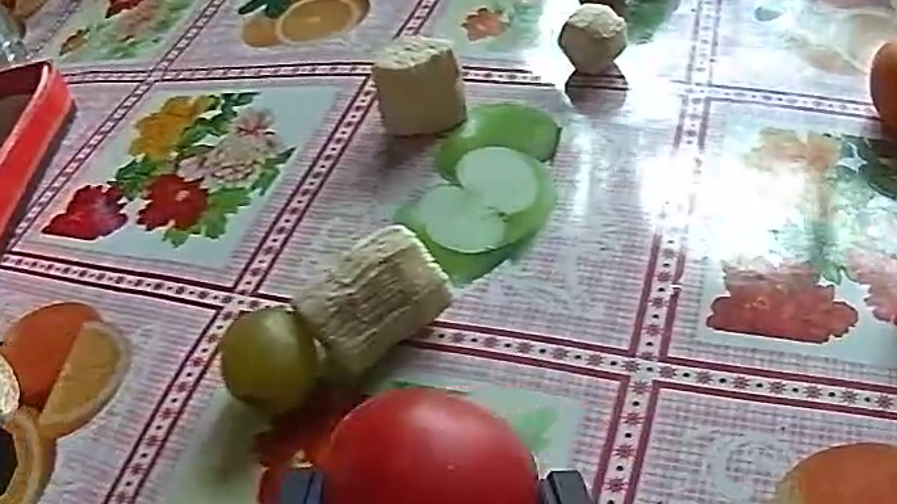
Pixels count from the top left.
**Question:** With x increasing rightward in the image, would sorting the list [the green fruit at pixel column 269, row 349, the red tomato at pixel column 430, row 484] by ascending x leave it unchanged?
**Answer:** yes

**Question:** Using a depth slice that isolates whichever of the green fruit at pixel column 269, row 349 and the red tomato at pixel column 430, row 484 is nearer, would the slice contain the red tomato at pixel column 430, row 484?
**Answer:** yes

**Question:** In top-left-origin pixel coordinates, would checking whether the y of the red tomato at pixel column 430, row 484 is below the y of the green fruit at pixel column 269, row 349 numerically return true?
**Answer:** no

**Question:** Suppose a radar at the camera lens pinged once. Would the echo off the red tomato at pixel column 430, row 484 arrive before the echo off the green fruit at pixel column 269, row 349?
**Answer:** yes

